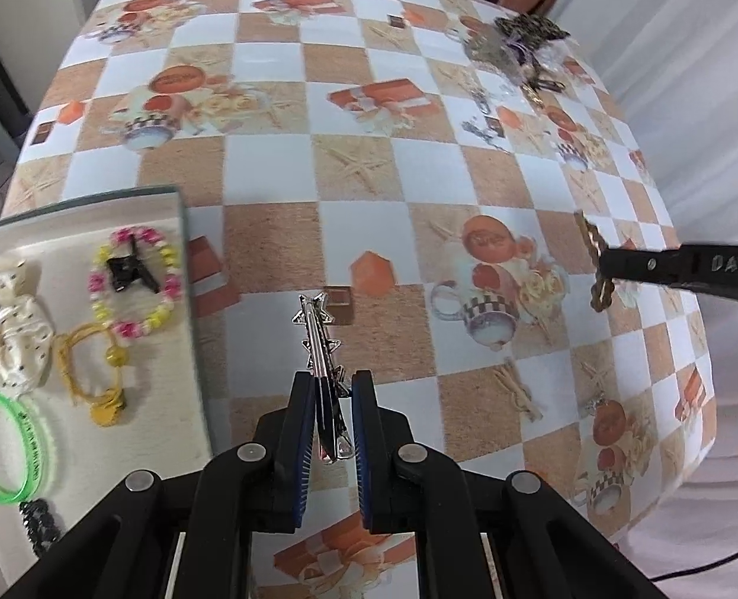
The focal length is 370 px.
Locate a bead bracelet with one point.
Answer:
[135, 284]

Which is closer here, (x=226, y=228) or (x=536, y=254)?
(x=226, y=228)

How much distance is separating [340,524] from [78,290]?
22.4 cm

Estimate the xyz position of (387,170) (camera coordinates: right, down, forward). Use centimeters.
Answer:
(1.6, -10.0, 27.1)

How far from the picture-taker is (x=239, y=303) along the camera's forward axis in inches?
8.47

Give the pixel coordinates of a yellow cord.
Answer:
(94, 376)

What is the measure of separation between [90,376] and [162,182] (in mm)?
143

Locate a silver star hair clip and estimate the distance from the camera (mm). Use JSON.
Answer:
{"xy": [320, 340], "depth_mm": 134}

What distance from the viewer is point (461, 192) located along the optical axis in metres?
0.286

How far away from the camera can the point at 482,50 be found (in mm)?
347

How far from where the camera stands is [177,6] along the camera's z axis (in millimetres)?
268

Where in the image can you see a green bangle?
(14, 447)

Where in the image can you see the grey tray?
(189, 263)

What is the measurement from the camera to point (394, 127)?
0.941 ft

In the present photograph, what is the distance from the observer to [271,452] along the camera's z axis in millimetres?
73

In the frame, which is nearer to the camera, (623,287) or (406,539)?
(406,539)

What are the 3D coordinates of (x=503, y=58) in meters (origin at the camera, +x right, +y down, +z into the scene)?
(0.172, -0.288, 0.351)

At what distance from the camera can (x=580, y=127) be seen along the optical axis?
382mm

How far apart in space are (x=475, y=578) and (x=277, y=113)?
0.305m

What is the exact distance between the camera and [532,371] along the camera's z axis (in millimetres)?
259
